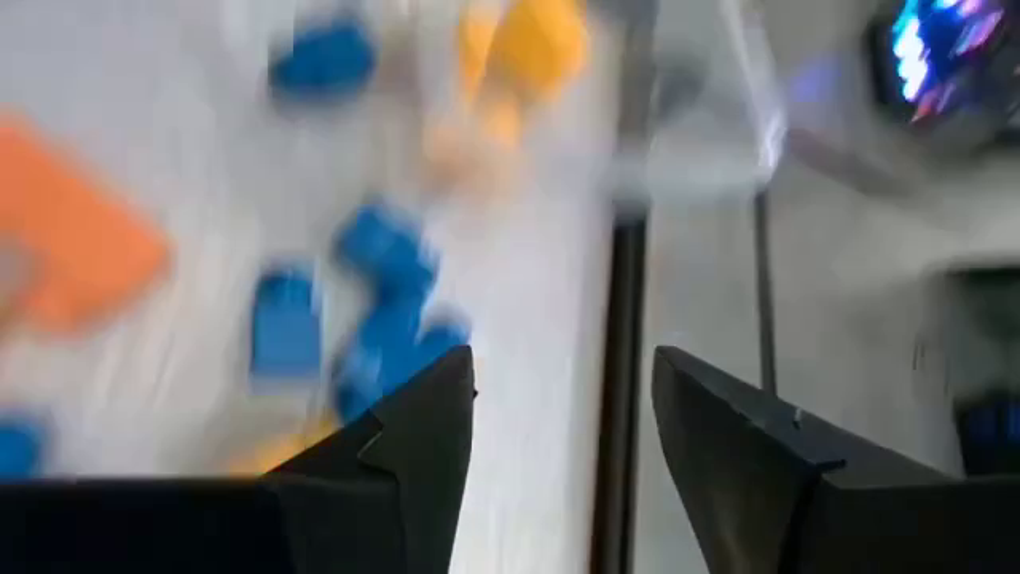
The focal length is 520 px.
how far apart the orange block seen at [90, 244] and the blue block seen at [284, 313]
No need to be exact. 0.08 metres
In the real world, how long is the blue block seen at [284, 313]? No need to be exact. 0.05 metres
